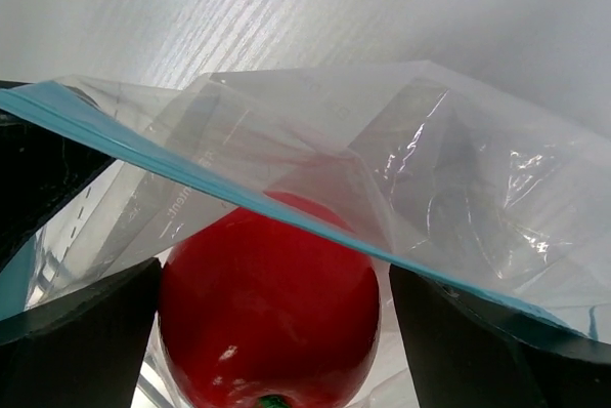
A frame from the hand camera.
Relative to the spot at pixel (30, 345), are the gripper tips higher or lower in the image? Higher.
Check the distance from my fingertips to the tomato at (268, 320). About 1.6 inches.
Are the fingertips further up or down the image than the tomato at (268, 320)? Up.
